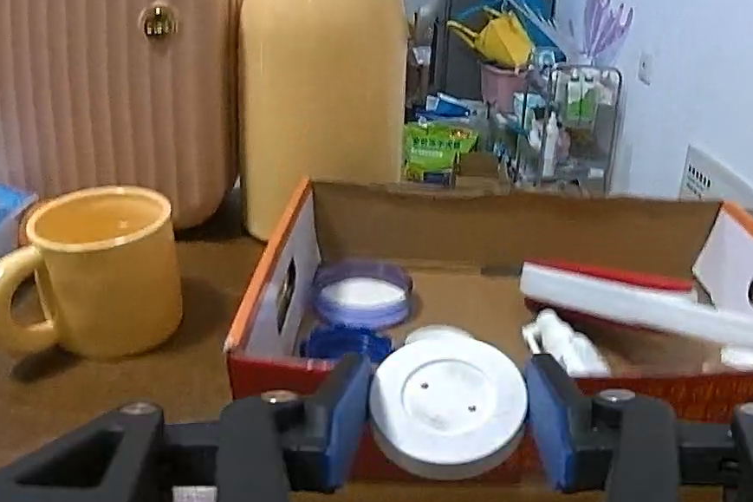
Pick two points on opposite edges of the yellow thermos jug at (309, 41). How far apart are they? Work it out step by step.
Real size ≈ 13.7 cm
Edges: (238, 31), (407, 55)
Size in the image = √((407 − 238)² + (55 − 31)²) = 171 px
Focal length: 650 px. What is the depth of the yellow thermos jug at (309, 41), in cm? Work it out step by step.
Depth = focal length × real size / size in the image = 650 × 13.7 / 171 = 52.1 cm
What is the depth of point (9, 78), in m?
0.432
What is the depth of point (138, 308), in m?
0.354
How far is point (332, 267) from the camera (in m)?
0.461
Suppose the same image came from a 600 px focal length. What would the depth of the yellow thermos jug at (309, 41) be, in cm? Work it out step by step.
Depth = focal length × real size / size in the image = 600 × 13.7 / 171 = 48.1 cm
